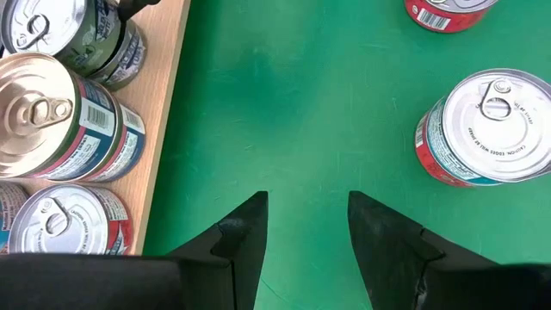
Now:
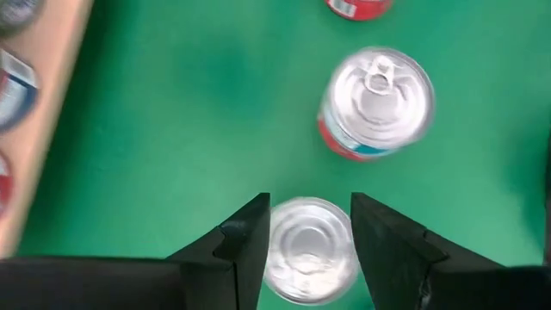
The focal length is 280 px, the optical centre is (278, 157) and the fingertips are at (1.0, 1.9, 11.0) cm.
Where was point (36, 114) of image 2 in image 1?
[143, 156]
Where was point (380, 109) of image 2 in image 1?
[502, 137]
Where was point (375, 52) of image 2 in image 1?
[493, 74]
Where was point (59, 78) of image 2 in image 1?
[160, 121]
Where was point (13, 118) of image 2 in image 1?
[128, 165]
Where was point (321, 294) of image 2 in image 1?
out of view
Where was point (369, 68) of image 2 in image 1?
[485, 92]
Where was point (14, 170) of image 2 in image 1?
[131, 213]
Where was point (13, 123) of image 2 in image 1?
[128, 169]
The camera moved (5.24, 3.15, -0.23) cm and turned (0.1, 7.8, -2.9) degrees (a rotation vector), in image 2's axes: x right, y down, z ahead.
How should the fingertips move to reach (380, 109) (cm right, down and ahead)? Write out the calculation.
In image 1: (502, 137)
Lens distortion: small
Without the rotation = (502, 137) rotated by (-0.1, -7.8, 2.9) degrees = (446, 149)
Disparity in x = 446 - 380 = 66 px
Pixels from centre = 446 - 278 = 168 px
Depth = (focal length × move right - pixels from centre × move ahead) / disparity = (280 × 5.24 - 168 × (-0.23)) / 66 = (1467.2 - (-38.64)) / 66 = 1505.84 / 66 = 22.8 cm
Right of the camera ≈ 8.5 cm
Down from the camera ≈ -3.9 cm
From the fingertips = (right, down, depth) - fingertips = (8.5, -3.9, 22.8) - (1.0, 1.9, 11.0) = (7.5, -5.8, 11.8) cm
Between the fingers? no
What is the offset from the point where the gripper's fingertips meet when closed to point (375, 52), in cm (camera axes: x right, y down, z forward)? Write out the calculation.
In image 1: (493, 74)
Lens distortion: small
Without the rotation = (493, 74) rotated by (-0.1, -7.8, 2.9) degrees = (441, 91)
Disparity in x = 441 - 375 = 66 px
Pixels from centre = 441 - 278 = 163 px
Depth = (focal length × move right - pixels from centre × move ahead) / disparity = (280 × 5.24 - 163 × (-0.23)) / 66 = (1467.2 - (-37.49)) / 66 = 1504.69 / 66 = 22.8 cm
Right of the camera ≈ 8.1 cm
Down from the camera ≈ -8.6 cm
From the fingertips = (right, down, depth) - fingertips = (8.1, -8.6, 22.8) - (1.0, 1.9, 11.0) = (7.1, -10.5, 11.8) cm
Between the fingers? no
